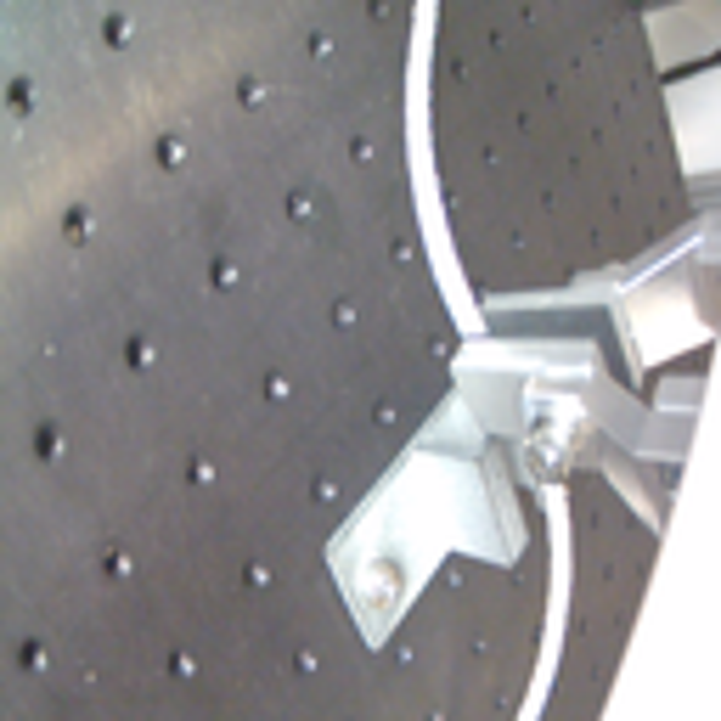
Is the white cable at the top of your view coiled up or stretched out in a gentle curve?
It is stretched out in a gentle curve.

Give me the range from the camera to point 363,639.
The z-distance from the camera to point 363,639 is 6.2 inches.

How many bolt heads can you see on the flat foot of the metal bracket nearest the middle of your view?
One

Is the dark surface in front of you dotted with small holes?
Yes, in regular rows.

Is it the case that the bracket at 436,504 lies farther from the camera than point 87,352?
yes

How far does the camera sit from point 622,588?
Point 622,588 is at a depth of 9.7 inches.

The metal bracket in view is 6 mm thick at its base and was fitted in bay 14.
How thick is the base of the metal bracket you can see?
The base of the bracket is 6 mm thick.

